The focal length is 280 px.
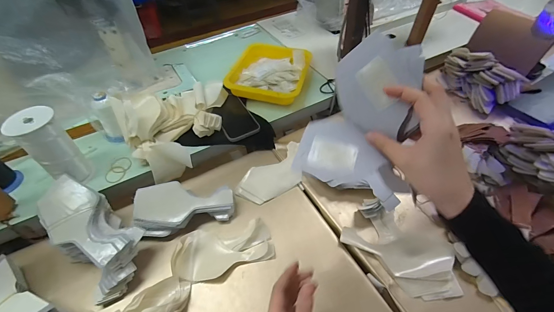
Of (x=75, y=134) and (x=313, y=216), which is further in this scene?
(x=75, y=134)

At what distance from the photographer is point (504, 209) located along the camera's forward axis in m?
0.496

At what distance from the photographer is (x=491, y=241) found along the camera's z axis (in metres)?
0.305

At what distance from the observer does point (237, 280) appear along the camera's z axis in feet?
1.564

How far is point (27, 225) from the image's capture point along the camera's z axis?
0.538 m

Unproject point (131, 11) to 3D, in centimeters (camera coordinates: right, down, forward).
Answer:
(-36.2, -35.9, 70.0)

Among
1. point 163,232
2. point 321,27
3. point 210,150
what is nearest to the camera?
point 163,232

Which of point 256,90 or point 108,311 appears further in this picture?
point 256,90

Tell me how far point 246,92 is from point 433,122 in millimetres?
495

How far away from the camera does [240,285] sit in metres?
0.470

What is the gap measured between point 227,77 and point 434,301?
62.5 centimetres

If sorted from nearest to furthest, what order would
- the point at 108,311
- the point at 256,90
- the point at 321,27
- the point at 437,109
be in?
1. the point at 437,109
2. the point at 108,311
3. the point at 256,90
4. the point at 321,27

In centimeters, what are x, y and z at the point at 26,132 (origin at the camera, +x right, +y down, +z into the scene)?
(-43.3, -4.1, 48.6)

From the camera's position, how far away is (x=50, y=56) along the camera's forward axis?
58.5 centimetres

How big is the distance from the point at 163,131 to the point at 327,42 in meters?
0.626

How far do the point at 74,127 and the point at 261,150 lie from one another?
1.418 feet

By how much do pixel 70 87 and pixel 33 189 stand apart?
9.32 inches

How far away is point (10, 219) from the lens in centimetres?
51.9

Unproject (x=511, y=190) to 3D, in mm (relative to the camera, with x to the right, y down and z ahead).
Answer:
(441, 65, 529)

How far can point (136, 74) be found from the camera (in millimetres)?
753

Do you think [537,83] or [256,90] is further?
[537,83]

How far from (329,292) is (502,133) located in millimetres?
520

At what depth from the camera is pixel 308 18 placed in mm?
1045
